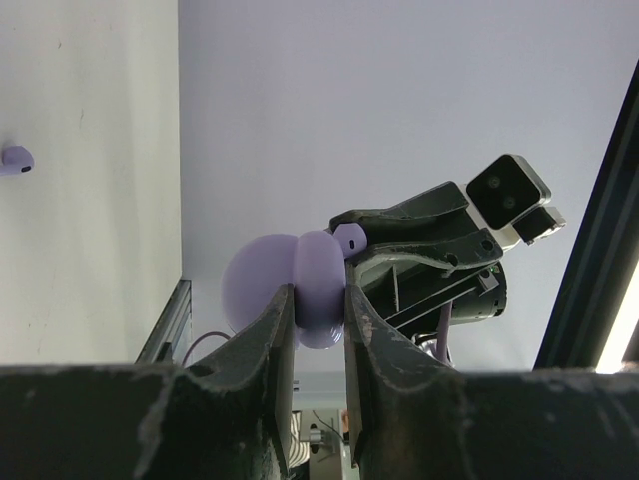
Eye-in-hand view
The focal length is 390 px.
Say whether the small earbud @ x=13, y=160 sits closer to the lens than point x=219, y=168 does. Yes
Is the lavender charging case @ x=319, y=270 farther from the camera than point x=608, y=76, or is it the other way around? That would be point x=608, y=76.
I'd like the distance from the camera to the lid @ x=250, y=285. 15.2 cm, roughly.
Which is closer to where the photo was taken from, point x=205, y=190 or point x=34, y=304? Point x=34, y=304, it seems.
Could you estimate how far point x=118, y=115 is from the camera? Close to 40.4 cm.
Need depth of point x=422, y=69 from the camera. 75.1 cm or so.
